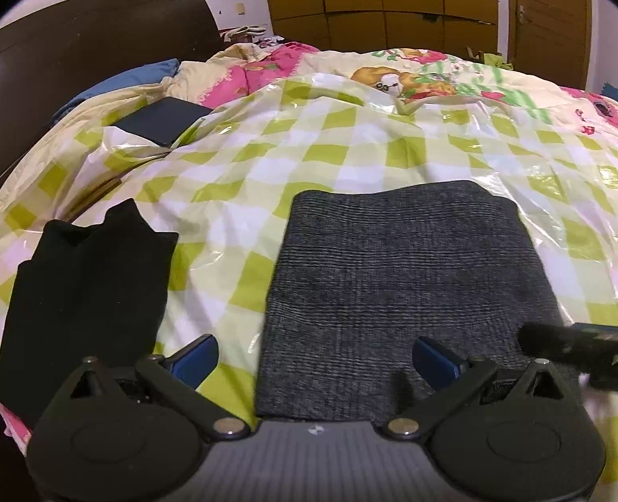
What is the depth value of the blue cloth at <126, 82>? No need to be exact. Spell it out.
Five hundred twenty-seven millimetres

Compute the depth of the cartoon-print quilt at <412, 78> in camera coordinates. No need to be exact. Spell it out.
Five hundred ninety-four millimetres

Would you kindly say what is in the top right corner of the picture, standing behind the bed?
A brown door.

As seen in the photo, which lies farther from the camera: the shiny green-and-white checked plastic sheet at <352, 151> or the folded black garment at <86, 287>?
The shiny green-and-white checked plastic sheet

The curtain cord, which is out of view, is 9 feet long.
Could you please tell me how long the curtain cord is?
9 feet

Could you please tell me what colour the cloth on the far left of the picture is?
The cloth on the far left is black.

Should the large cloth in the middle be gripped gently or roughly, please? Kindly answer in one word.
Gently

